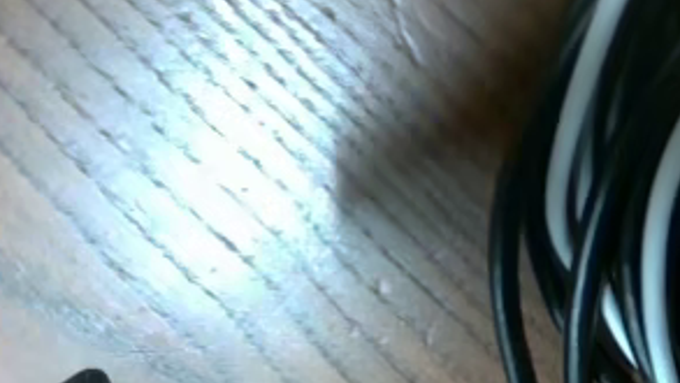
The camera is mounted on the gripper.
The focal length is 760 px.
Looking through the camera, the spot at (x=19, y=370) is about 17.0 cm away.
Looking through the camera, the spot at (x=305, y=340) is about 14.6 cm away.
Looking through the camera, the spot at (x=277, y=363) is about 15.0 cm away.
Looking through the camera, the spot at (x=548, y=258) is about 12.1 cm away.
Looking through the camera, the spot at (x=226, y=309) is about 14.9 cm away.
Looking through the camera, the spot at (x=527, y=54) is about 11.6 cm away.
